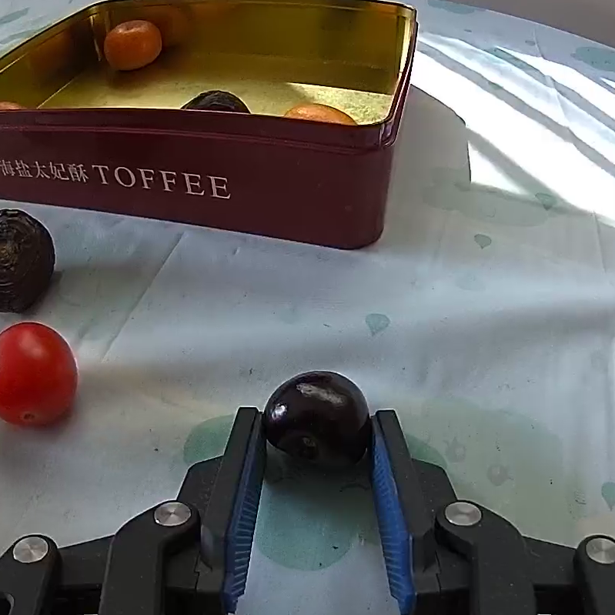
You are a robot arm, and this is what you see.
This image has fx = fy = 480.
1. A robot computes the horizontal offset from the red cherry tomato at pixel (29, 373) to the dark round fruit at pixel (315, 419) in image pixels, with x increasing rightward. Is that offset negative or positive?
positive
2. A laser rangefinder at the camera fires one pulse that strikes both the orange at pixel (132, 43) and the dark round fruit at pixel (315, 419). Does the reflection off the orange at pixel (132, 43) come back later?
yes
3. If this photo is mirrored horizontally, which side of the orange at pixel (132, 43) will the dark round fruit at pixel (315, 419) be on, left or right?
left
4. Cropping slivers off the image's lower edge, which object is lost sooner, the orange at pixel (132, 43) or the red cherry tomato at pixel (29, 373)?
the red cherry tomato
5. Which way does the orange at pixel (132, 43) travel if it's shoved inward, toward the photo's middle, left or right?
right
